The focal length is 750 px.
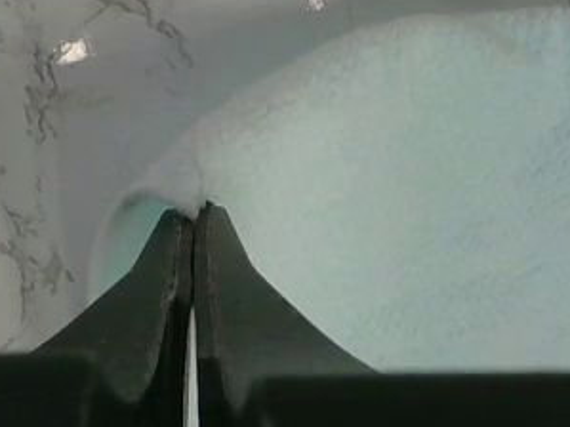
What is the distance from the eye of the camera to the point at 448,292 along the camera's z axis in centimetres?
27.7

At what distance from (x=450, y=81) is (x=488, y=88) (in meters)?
0.015

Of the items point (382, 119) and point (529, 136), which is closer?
point (382, 119)

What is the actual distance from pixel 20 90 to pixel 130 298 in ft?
0.338

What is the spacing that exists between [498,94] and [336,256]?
0.073m

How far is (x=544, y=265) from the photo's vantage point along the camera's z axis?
0.960 feet

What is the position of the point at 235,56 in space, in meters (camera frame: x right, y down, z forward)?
(-0.014, -0.045, 0.210)

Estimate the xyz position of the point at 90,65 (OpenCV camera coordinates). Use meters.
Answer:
(-0.051, -0.038, 0.188)

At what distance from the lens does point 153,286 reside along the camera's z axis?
0.336 ft

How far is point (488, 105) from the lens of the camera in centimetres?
24.3

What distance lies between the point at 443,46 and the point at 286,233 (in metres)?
0.073

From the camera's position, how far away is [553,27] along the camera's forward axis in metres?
0.238

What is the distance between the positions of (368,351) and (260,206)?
0.091 meters

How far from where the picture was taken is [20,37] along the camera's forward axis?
0.176 metres

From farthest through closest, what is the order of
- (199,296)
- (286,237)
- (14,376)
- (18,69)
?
(286,237) → (18,69) → (199,296) → (14,376)

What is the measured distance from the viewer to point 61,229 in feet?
0.646

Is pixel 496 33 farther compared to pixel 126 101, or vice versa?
pixel 496 33

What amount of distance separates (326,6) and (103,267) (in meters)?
0.101

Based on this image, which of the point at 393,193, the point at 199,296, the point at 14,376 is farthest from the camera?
the point at 393,193

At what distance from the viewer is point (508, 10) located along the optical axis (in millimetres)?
238

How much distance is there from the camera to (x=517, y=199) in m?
0.270

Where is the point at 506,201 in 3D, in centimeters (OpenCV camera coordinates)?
(7.6, -0.5, 26.9)

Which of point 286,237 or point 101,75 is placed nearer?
point 101,75
